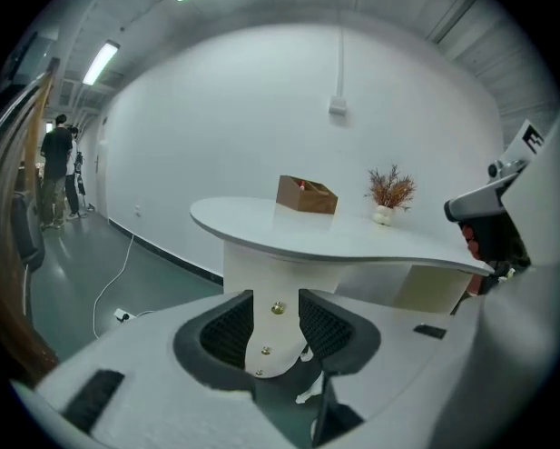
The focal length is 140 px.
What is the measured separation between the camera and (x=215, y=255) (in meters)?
0.988

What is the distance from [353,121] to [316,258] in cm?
85.0

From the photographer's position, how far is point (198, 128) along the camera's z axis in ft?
2.566

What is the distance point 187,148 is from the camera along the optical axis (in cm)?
83.3

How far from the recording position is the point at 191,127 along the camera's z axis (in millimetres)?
788

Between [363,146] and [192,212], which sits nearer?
[192,212]

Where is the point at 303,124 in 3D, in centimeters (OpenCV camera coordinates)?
(13.6, -56.8, 66.7)

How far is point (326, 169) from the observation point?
0.706m

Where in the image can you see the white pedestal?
(259, 265)

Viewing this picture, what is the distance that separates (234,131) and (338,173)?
2.245ft

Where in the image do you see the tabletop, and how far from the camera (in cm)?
(348, 238), 25.2 cm

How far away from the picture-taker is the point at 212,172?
0.836 meters

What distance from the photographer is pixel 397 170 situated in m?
0.624

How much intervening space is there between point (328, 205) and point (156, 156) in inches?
57.78

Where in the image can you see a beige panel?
(430, 287)

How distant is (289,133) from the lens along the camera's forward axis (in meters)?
0.693

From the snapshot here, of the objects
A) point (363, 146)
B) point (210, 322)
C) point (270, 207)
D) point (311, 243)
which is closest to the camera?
point (210, 322)

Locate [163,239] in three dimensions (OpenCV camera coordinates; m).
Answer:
(-1.133, 0.148, 1.089)

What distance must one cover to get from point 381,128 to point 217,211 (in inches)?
37.13

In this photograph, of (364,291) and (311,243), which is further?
(364,291)
